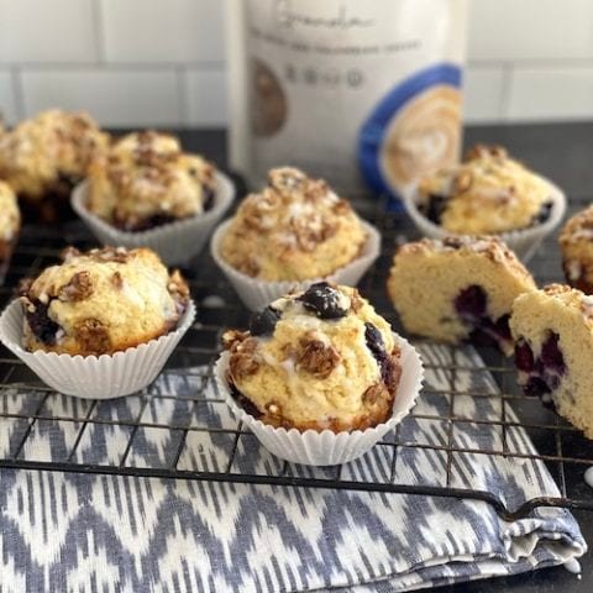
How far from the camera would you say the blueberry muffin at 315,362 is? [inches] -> 19.5
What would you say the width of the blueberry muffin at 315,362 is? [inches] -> 2.3
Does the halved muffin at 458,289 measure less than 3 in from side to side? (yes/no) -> Yes.
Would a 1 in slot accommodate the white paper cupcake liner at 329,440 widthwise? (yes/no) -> No.
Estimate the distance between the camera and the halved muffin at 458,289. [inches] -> 22.4
